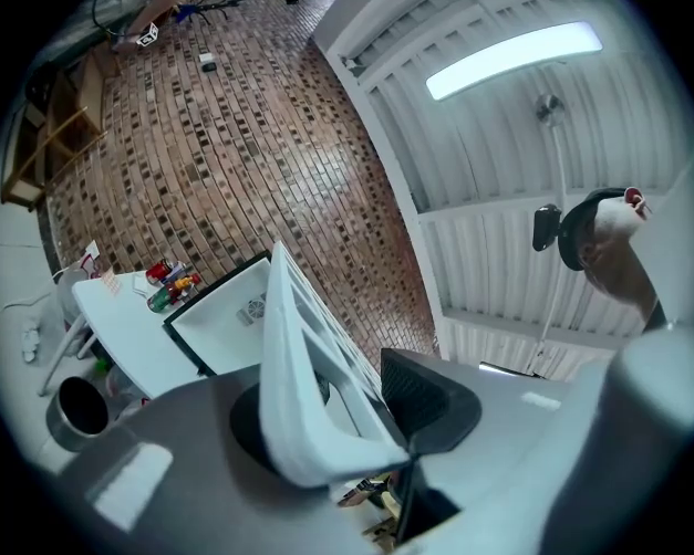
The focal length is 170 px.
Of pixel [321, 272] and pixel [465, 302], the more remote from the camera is pixel [465, 302].
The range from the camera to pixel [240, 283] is 70 centimetres.
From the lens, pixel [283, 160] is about 85 centimetres away.
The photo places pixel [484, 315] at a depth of 189 centimetres.
